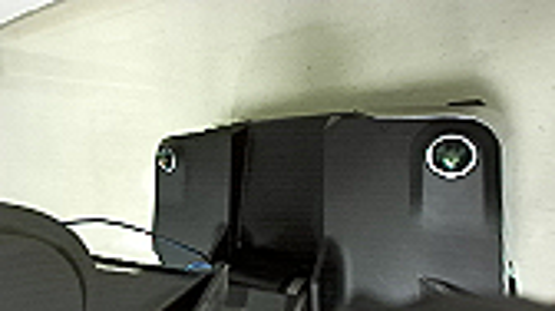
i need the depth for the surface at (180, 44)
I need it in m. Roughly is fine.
1.02 m
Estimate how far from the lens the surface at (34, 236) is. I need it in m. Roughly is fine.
0.24 m
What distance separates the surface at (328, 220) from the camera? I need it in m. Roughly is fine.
0.45 m
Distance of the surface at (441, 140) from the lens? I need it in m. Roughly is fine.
0.37 m
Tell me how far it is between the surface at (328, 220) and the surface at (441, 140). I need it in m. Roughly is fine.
0.19 m
